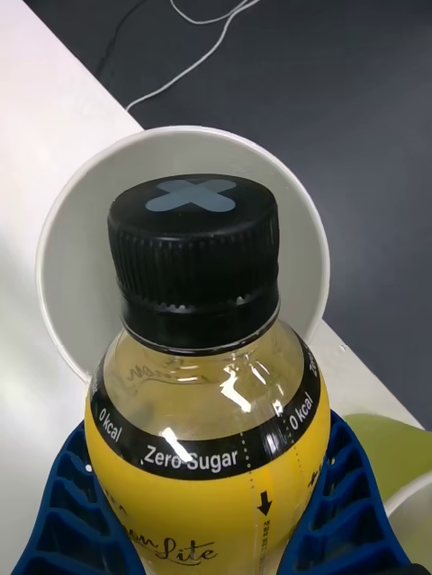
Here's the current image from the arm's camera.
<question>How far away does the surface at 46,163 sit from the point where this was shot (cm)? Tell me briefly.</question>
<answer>Depth: 50.3 cm.</answer>
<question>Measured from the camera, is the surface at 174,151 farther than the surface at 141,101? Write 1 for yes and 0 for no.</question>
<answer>0</answer>
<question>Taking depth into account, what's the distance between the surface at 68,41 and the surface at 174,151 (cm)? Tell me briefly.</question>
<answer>Close to 143.9 cm.</answer>
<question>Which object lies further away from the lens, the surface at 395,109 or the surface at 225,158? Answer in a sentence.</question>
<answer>The surface at 395,109 is more distant.</answer>
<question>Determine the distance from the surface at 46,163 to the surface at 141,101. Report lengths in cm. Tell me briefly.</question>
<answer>Roughly 93.8 cm.</answer>
